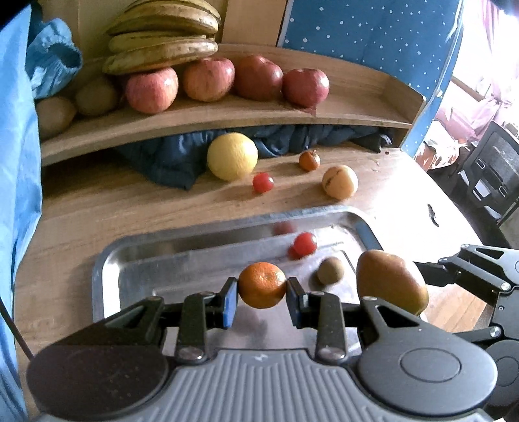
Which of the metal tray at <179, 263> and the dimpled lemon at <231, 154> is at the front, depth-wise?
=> That would be the metal tray.
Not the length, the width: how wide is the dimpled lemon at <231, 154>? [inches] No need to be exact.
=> About 2 inches, judging by the image.
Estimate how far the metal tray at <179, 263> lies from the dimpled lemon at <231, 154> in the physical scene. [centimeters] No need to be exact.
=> Looks like 13 centimeters.
